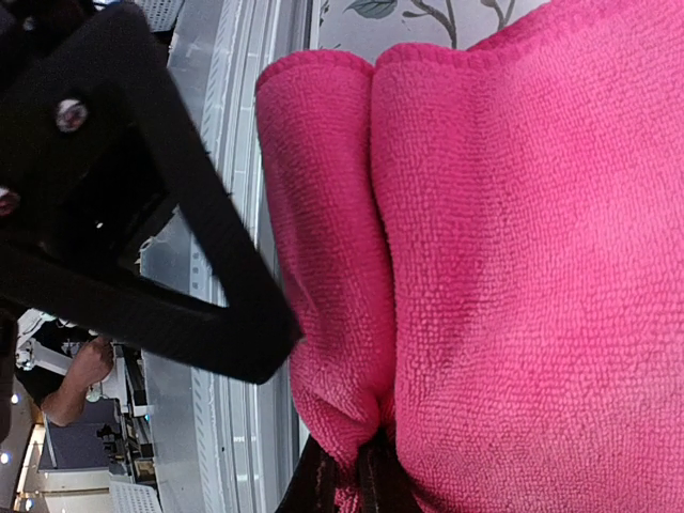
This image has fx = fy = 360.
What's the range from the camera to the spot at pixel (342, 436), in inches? Approx. 2.9 in.
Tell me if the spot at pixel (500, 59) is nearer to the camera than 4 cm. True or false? False.
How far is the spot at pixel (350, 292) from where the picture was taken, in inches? Approx. 2.8 in.
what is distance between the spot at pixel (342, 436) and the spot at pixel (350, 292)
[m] Approx. 0.033 m.
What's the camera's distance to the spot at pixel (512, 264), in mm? Approx. 61 mm.
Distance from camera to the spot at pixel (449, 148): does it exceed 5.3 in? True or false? False.
